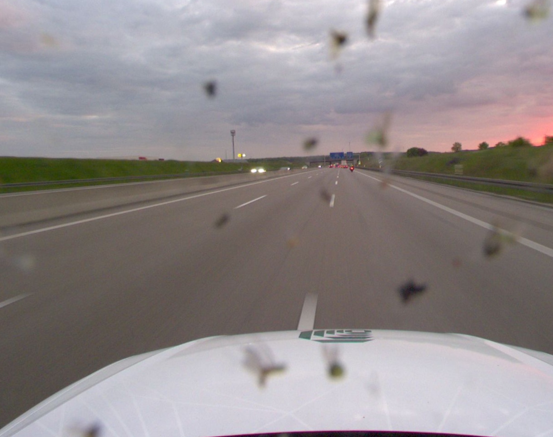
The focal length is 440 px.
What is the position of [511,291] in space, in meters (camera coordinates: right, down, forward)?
(2.70, 0.83, 4.91)

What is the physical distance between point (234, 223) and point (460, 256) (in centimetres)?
638

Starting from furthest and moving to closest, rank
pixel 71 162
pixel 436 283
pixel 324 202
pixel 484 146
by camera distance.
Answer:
pixel 71 162, pixel 484 146, pixel 324 202, pixel 436 283

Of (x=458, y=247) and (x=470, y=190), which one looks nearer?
(x=458, y=247)

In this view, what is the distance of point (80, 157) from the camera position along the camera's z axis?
203 ft

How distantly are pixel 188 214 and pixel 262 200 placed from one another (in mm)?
4863

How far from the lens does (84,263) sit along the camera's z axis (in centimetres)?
755

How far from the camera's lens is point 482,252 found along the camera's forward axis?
7.10m

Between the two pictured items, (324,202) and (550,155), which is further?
(550,155)

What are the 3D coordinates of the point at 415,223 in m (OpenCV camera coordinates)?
(3.48, 0.10, 10.72)

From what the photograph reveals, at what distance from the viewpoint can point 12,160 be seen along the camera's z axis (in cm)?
4892

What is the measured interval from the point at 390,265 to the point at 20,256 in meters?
6.28

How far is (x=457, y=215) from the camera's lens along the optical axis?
39.1ft

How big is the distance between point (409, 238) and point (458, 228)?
1.78 metres

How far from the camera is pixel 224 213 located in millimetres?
14445

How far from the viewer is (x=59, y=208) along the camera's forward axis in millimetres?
14805

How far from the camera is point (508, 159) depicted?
26.0m

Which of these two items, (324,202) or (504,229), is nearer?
(504,229)

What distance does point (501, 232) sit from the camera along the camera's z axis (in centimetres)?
889

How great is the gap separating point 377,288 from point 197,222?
7.55m

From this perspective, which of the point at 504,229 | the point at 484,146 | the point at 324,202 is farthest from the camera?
the point at 484,146

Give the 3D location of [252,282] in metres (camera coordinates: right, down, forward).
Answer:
(-0.27, 0.79, 5.92)

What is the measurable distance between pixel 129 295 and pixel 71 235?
582cm
